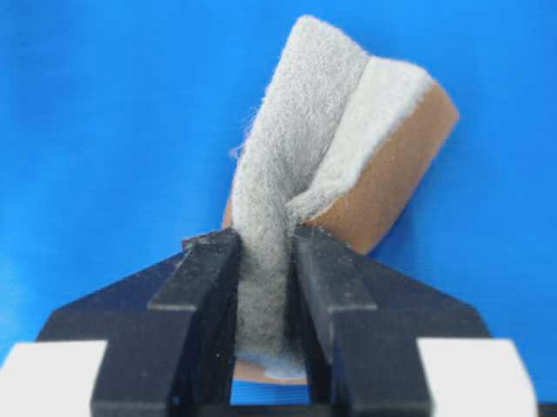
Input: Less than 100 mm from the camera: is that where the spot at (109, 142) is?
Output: No
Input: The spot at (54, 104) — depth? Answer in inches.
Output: 7.4 in
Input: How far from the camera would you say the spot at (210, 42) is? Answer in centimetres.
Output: 18.8 cm
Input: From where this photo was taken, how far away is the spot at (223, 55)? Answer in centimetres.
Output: 18.7 cm
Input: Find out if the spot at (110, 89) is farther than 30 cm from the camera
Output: No
